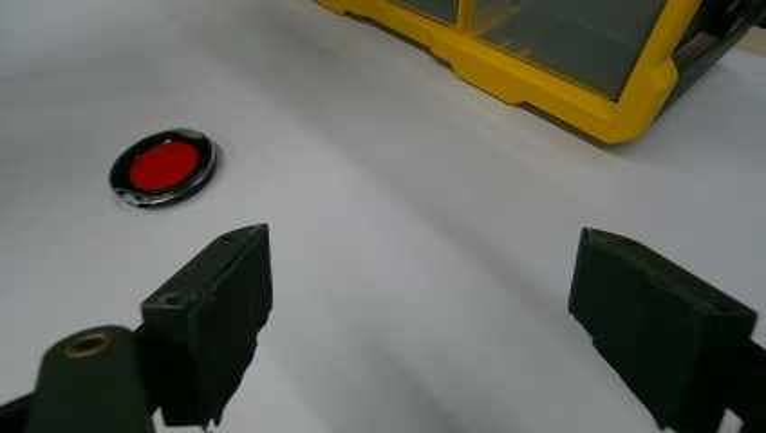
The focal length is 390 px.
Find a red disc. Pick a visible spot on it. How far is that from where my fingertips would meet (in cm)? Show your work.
Where the fingertips would meet: at (413, 239), depth: about 11.2 cm
Red disc: at (163, 166), depth: about 23.8 cm
Forward = object depth - fingertip depth = 23.8 - 11.2 = 12.6 cm
Right of the fingertips: about -14.2 cm
Down from the fingertips: about -3.7 cm
Straight-line distance = sqrt(forward^2 + right^2 + down^2) = sqrt(12.6^2 + (-14.2)^2 + (-3.7)^2) = 19.3 cm
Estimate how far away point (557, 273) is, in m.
0.186
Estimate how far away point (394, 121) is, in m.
0.262
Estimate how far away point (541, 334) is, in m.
0.168
